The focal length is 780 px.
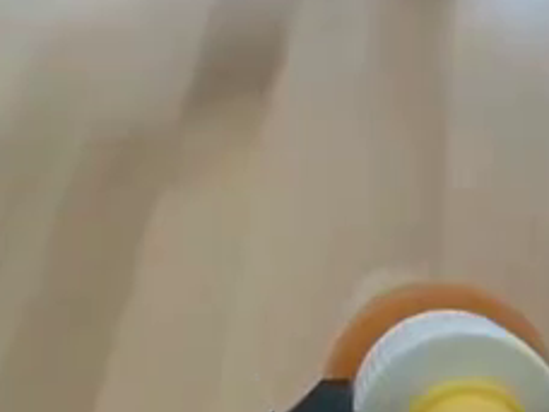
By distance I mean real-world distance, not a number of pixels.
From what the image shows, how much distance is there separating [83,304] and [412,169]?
16.9 cm

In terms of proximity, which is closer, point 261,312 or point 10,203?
point 261,312

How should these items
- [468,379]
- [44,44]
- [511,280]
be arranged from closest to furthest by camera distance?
[468,379]
[511,280]
[44,44]

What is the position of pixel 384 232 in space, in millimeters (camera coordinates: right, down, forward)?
(52, 13, 365)

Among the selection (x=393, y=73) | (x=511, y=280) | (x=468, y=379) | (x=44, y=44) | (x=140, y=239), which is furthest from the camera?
(x=44, y=44)

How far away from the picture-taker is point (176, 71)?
45.6 cm

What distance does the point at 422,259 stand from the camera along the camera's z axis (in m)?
0.35

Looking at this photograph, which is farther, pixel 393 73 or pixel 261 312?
pixel 393 73

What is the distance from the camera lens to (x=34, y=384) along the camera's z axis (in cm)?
33.9

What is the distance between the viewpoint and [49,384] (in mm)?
338

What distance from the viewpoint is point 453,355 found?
9.0 cm

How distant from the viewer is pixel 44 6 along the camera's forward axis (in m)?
0.51

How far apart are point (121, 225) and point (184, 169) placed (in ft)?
0.14

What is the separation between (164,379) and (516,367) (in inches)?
10.22

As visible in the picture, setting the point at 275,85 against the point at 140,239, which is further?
the point at 275,85

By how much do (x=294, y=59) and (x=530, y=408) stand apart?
0.38 m

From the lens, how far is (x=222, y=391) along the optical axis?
1.064 feet

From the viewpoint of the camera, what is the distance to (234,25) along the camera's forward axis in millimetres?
477

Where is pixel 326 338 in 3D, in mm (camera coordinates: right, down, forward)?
(23, 57, 333)

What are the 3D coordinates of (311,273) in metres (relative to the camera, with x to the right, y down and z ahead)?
(0.018, 0.031, 0.356)

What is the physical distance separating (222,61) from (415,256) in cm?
17.4

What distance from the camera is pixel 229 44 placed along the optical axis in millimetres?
466

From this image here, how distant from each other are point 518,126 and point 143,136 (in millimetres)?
197
